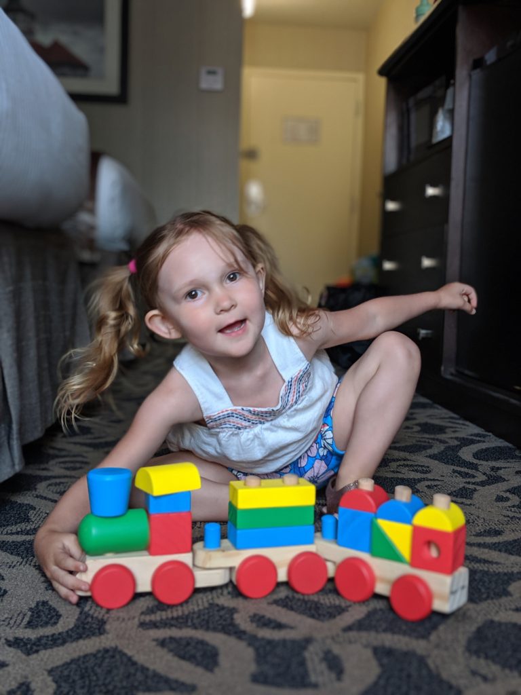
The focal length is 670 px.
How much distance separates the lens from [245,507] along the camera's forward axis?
29.7 inches

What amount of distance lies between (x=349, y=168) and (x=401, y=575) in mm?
4756

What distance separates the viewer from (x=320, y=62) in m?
4.92

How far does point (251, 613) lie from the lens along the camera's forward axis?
0.71m

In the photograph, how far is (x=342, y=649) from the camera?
627mm

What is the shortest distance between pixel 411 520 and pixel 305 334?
1.25ft

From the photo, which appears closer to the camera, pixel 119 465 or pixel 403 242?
pixel 119 465

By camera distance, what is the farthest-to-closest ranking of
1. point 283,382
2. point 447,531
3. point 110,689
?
1. point 283,382
2. point 447,531
3. point 110,689

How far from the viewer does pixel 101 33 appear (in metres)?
3.51

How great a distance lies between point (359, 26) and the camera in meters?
3.24

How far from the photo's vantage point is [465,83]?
1.73 metres

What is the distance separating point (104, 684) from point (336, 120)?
5.01 meters

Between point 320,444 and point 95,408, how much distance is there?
1.00 m

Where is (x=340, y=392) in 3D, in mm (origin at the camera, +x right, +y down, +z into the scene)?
(132, 75, 1111)

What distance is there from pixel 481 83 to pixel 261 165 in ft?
11.8

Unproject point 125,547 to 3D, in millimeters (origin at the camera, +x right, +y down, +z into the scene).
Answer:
(-151, 223, 746)

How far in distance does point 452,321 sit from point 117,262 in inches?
50.4

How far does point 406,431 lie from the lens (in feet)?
5.16

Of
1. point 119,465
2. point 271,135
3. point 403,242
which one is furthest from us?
point 271,135

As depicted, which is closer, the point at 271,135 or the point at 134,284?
the point at 134,284

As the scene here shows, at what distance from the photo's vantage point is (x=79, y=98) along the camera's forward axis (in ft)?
11.7

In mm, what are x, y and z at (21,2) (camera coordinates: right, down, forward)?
(-1223, -1764, 3420)

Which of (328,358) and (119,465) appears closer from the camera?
(119,465)
